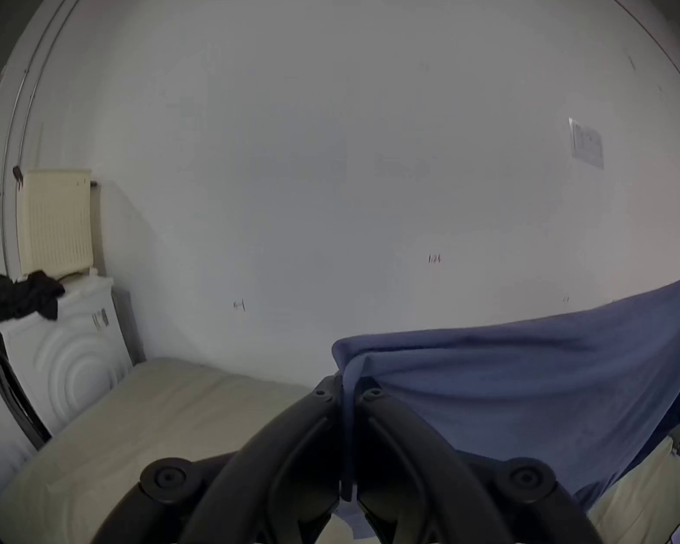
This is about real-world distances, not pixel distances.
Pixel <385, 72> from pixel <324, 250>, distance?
approx. 0.598 metres
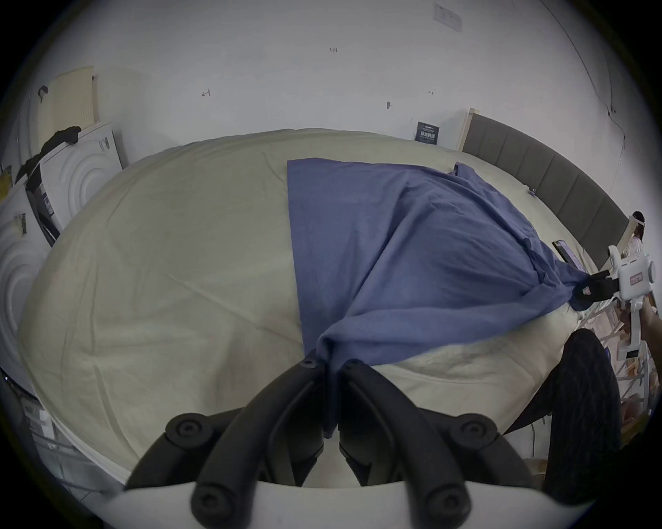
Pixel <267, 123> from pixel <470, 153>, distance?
approx. 1.232 metres
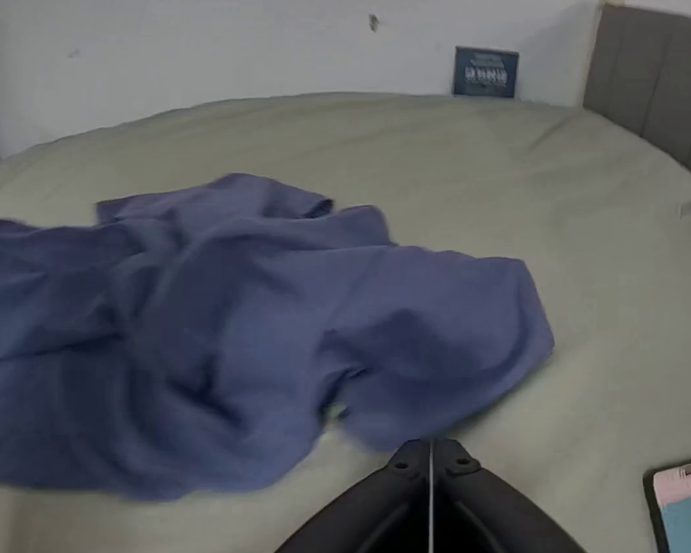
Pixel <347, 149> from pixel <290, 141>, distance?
approx. 0.115 metres
